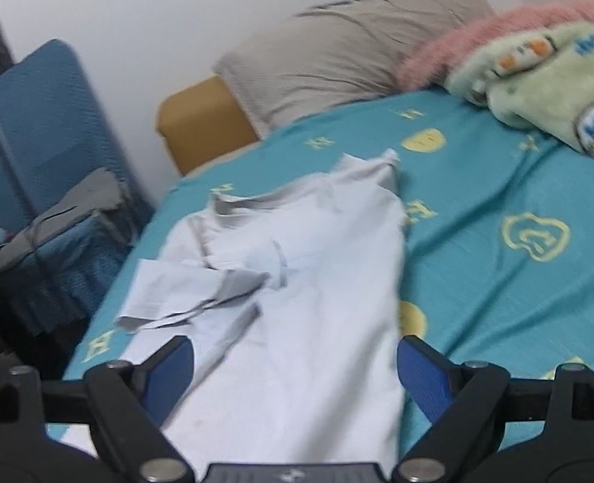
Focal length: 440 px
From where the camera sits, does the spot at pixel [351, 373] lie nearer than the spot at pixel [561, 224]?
yes

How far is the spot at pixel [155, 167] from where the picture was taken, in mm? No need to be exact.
1312 mm

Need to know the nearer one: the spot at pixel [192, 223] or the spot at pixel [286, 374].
the spot at pixel [286, 374]

